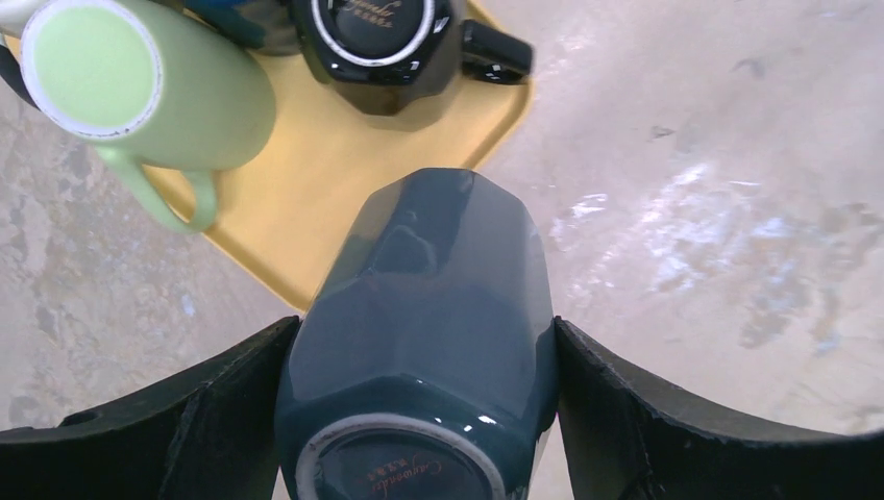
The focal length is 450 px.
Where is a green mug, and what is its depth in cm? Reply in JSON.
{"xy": [142, 82], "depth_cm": 18.3}
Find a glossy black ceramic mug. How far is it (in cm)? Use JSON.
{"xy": [418, 396], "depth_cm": 8.8}
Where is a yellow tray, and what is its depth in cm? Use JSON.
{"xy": [293, 197], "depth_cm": 29.4}
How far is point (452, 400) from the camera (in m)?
0.089
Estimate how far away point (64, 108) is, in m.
0.183
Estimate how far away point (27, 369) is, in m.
0.313
